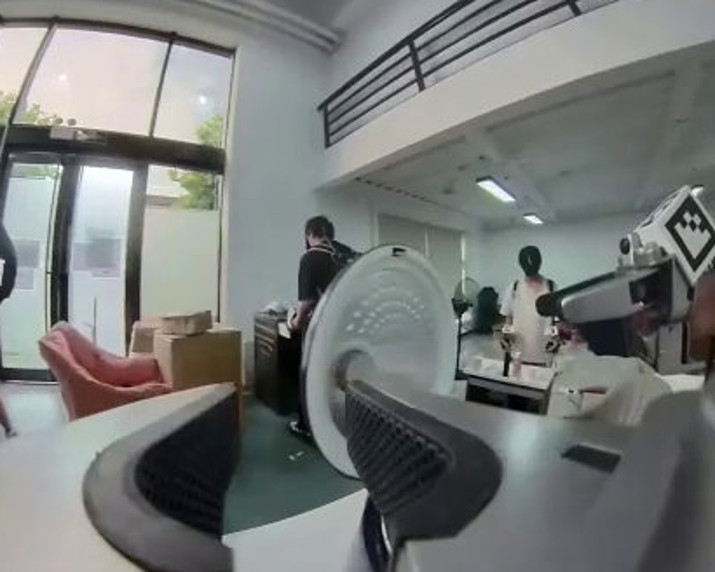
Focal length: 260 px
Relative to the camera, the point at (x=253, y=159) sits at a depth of 2.8 m.
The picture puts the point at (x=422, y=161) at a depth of 3.2 m.
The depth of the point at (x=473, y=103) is 1.8 m.
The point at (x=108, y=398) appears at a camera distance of 0.9 m.
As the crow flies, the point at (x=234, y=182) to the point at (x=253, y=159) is 0.4 m.
